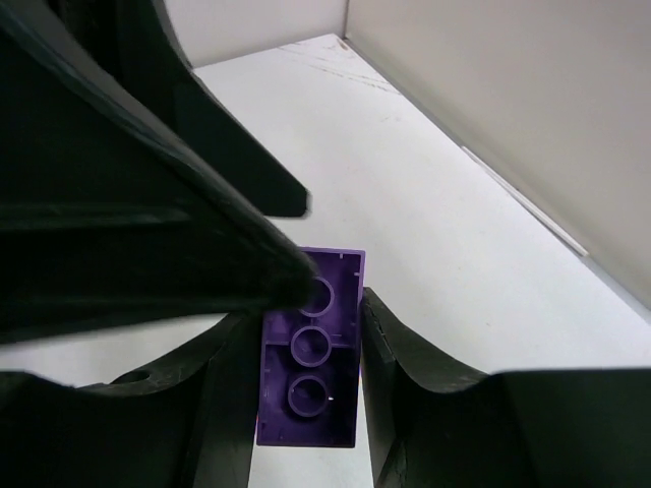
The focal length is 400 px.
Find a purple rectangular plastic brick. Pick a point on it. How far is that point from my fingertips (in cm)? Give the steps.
Where the fingertips would meet: pixel (313, 298), depth ≈ 14.9 cm
Purple rectangular plastic brick: pixel (310, 343), depth ≈ 12.5 cm
Ahead = object depth − fingertip depth = 12.5 − 14.9 = -2.4 cm
Right of the fingertips ≈ 0.0 cm
Down from the fingertips ≈ 1.1 cm
Straight-line distance = √(ahead² + right² + down²) = √((-2.4)² + 0.0² + 1.1²) = 2.6 cm
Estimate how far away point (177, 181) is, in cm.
8.1
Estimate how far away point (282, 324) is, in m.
0.125
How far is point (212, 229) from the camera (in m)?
0.086
